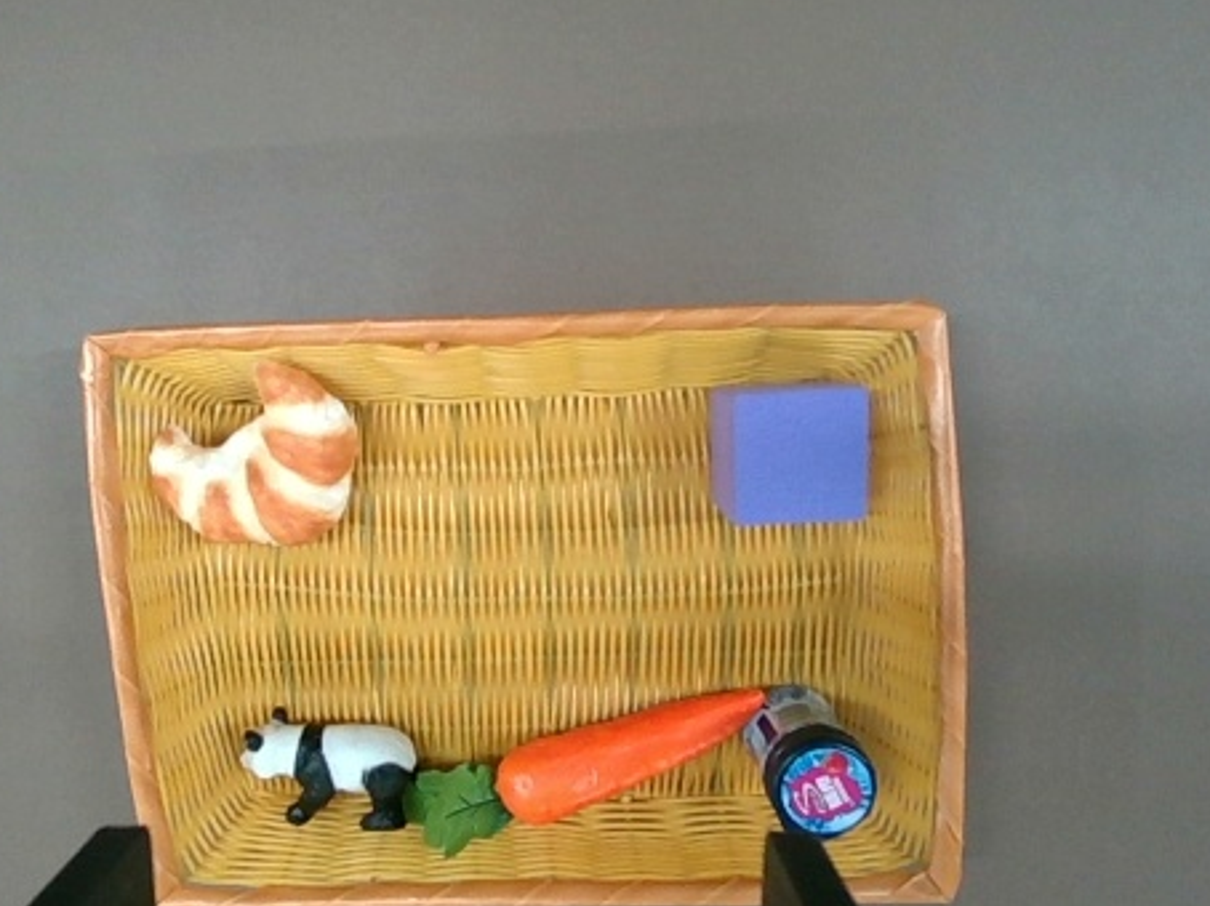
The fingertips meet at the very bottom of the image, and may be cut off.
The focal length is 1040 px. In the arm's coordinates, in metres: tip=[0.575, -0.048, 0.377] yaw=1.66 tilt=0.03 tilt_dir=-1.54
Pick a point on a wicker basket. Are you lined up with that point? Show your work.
Wicker basket: at (534, 571)
Going straight down, the gripper lands at: (525, 558)
Error right in the image ≈ 0.004 m
Error up in the image ≈ -0.007 m
Image right, in the arm's axes = (cos(yaw), sin(yaw)) = (cos(1.66), sin(1.66)) = (-0.089, 0.996)
Image up, in the arm's axes = (-sin(yaw), cos(yaw)) = (-0.996, -0.089)
Move = error right × image right + error up × image up = 0.004 × (-0.089, 0.996) + (-0.007) × (-0.996, -0.089) = (0.007, 0.005) m
New position = tip + move = (0.575, -0.048) + (0.007, 0.005) = (0.582, -0.043) m
Distance to move = √(0.007² + 0.005²) = 0.009 m
Lined up (within 0.02 m)? 0.009 < 0.02, so yes
